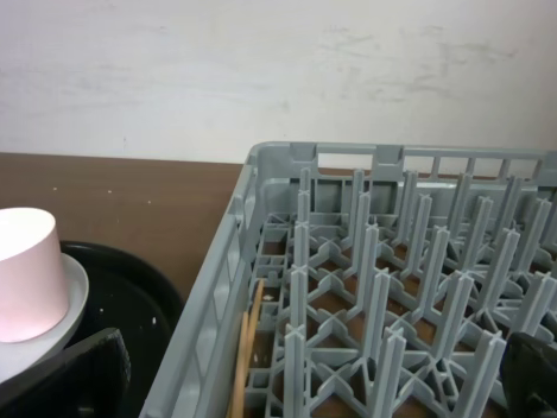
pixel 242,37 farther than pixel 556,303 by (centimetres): 23.7
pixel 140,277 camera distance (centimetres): 36.2
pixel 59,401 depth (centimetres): 7.5
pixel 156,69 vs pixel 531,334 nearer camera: pixel 531,334
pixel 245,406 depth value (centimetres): 25.4
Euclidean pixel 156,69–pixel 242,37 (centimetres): 14.2
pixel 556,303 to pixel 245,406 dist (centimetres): 27.1
